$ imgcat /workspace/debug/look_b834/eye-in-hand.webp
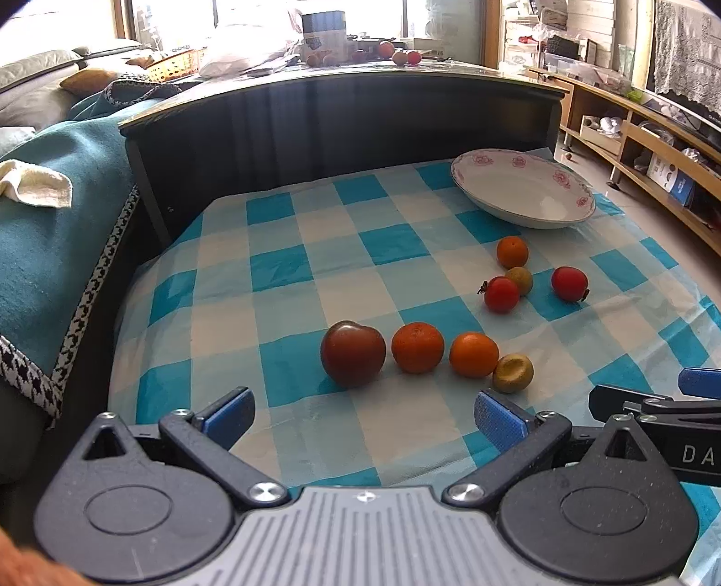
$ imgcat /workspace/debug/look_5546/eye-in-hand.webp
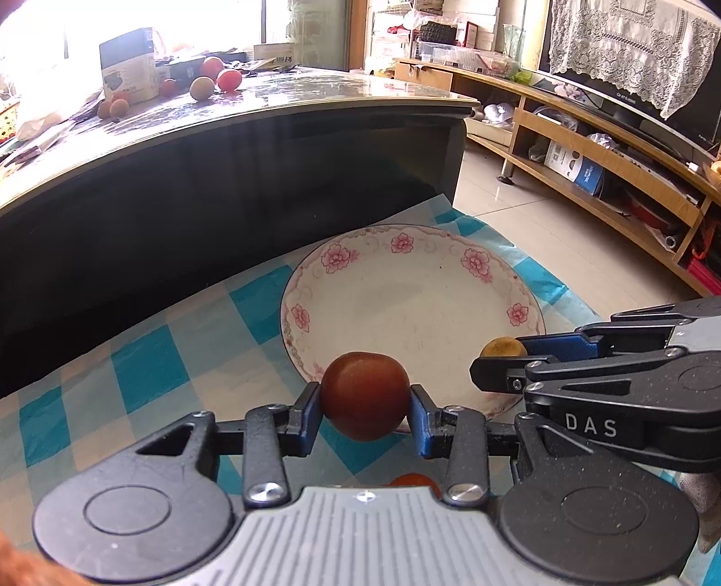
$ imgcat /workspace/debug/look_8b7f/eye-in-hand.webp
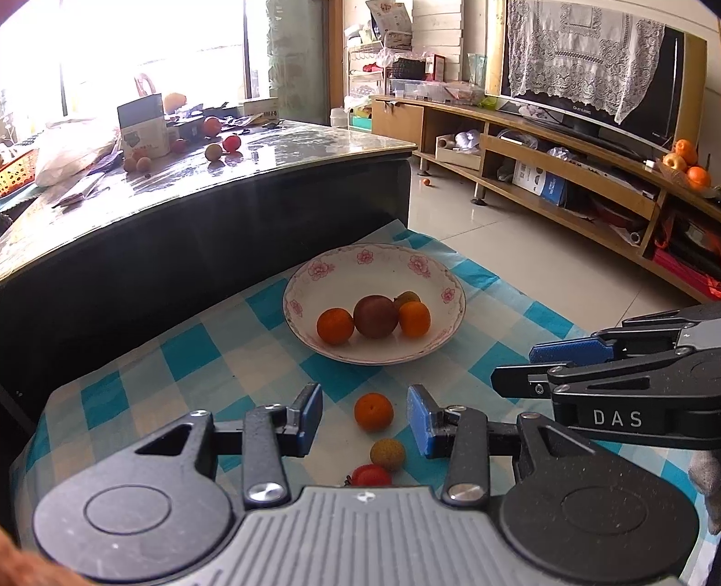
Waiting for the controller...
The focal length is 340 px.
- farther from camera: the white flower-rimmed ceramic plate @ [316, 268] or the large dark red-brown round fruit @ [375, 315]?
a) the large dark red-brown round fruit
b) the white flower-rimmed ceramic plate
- b)
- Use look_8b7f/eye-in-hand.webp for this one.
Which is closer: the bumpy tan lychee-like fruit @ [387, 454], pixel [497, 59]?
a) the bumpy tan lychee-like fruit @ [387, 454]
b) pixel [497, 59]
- a)
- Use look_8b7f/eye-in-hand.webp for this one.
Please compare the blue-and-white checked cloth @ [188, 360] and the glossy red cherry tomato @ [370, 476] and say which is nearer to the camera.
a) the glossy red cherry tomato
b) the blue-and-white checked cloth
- a)
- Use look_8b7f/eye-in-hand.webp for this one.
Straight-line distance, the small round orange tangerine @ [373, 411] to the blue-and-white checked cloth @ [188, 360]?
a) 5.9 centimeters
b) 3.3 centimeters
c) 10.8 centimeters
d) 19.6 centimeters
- d)
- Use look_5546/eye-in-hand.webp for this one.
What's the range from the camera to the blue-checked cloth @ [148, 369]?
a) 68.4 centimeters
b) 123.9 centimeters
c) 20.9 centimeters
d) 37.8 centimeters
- c)
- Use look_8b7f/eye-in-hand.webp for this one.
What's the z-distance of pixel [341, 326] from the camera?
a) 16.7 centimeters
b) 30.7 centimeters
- b)
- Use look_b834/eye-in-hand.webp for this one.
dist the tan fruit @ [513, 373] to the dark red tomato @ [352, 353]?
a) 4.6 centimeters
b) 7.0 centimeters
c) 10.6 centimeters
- c)
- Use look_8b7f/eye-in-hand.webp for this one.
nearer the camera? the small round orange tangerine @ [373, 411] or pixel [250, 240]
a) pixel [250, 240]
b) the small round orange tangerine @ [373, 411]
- b)
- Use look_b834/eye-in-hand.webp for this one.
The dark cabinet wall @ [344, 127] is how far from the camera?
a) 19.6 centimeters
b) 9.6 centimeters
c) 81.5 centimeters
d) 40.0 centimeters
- d)
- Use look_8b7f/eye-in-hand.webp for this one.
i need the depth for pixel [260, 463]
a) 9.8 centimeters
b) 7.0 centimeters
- b)
